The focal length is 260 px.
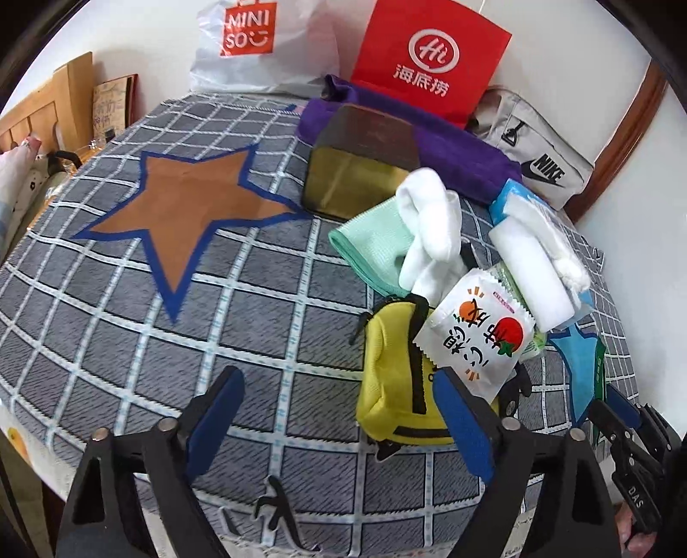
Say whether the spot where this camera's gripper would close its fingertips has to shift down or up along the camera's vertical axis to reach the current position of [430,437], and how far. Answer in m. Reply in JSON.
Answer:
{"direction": "down", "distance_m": 0.034}

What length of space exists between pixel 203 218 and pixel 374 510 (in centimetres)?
21.4

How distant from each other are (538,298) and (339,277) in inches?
5.31

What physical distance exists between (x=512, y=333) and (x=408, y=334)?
0.205 ft

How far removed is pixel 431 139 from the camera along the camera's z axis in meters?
0.354

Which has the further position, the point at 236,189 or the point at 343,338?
the point at 236,189

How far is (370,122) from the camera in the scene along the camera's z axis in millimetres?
188

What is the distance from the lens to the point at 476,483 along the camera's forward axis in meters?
0.121

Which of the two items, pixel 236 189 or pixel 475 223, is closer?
pixel 236 189

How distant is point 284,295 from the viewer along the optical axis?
0.154 m

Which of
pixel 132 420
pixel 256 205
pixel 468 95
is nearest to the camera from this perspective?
pixel 132 420

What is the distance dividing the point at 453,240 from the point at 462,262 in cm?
5.8

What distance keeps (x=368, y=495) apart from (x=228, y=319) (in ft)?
0.399

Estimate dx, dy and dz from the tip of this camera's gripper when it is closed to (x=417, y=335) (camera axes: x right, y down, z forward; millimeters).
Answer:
(41, -15, 3)

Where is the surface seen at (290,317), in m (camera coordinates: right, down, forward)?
(-0.027, 0.011, 0.148)

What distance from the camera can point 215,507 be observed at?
0.084m

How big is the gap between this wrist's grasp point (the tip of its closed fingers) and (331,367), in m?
0.011

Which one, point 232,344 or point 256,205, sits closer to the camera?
point 232,344

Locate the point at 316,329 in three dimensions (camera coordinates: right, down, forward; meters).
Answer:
(-0.013, 0.017, 0.148)

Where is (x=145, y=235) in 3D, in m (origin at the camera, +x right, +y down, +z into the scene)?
(-0.140, -0.046, 0.148)

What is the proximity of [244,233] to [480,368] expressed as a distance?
17.3 cm

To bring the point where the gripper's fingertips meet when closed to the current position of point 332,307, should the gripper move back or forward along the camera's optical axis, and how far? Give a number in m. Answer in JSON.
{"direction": "forward", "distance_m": 0.028}

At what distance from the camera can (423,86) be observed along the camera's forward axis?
328 mm

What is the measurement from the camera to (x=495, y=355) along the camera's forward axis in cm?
12.7

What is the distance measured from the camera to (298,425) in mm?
120

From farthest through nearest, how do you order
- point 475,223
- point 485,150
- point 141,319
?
point 485,150 > point 475,223 > point 141,319

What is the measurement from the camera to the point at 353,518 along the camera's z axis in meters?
0.098
